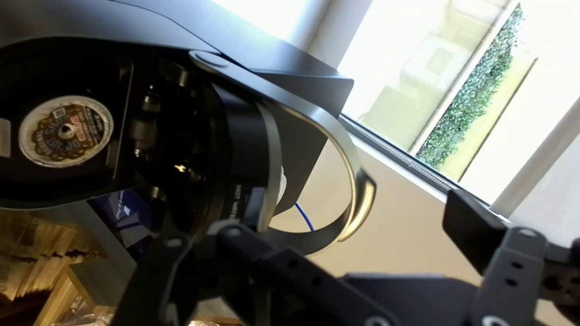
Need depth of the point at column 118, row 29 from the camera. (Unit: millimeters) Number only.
206
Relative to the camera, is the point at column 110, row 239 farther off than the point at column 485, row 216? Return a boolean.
True
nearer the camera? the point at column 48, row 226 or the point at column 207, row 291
point at column 207, row 291
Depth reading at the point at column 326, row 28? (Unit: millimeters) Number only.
843
